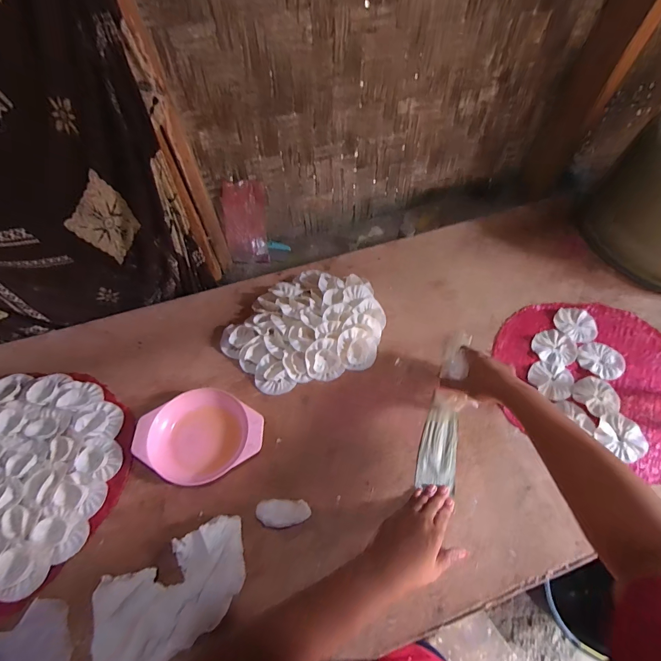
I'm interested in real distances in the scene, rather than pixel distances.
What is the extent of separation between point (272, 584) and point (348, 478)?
17.0 centimetres

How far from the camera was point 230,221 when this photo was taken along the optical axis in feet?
2.676

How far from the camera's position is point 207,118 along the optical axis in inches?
26.18

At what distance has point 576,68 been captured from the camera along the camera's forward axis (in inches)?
30.53

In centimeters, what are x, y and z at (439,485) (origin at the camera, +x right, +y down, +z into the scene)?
(16.5, 23.6, 52.7)

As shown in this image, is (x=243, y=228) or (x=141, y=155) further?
(x=243, y=228)

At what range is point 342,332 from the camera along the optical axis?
635 mm

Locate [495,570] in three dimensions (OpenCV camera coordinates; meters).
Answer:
(0.226, 0.329, 0.464)

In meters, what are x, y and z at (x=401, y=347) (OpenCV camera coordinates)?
(0.132, 0.035, 0.655)

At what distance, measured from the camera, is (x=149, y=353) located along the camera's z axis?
2.225ft

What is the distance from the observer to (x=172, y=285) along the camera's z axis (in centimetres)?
71.7

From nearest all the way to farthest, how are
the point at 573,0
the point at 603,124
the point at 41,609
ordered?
the point at 41,609, the point at 573,0, the point at 603,124

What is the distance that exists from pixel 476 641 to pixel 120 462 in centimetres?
116.3

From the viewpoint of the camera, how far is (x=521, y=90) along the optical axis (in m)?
0.806

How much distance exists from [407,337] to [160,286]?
485 millimetres

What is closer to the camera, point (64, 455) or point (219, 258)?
point (64, 455)

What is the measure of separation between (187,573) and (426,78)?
0.921 m

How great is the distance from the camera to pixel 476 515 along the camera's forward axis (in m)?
0.501

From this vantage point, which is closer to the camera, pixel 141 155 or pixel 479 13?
pixel 141 155

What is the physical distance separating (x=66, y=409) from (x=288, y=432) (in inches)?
14.15

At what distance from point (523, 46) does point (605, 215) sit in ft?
1.253

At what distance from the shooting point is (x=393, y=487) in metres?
0.528

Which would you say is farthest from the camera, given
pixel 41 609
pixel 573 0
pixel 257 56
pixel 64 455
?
pixel 573 0
